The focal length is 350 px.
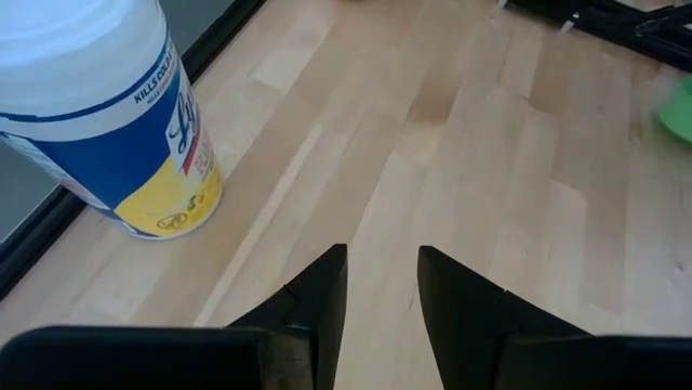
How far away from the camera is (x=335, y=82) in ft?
1.43

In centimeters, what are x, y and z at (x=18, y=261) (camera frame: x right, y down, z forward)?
(-27.5, 5.2, 28.8)

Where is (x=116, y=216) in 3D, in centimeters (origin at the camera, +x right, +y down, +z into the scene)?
(-17.9, 1.3, 26.7)

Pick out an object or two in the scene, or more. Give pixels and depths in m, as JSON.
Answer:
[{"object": "white cylindrical tub", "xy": [103, 119], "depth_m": 0.176}]

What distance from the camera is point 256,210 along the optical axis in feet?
1.14

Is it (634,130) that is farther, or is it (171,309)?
(634,130)

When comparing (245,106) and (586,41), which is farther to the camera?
(586,41)

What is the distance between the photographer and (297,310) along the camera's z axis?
64 mm

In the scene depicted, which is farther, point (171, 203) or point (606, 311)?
point (606, 311)

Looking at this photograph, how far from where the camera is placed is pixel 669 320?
1.178 feet

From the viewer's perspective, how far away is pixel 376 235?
0.35 metres

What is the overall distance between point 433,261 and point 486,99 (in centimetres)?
42.6

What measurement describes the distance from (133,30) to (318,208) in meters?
0.23

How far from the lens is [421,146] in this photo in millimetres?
411

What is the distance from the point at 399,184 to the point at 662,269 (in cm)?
30.7

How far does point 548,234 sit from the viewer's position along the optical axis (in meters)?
0.38

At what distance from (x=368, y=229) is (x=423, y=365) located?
13.4 centimetres

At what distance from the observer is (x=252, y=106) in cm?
40.2
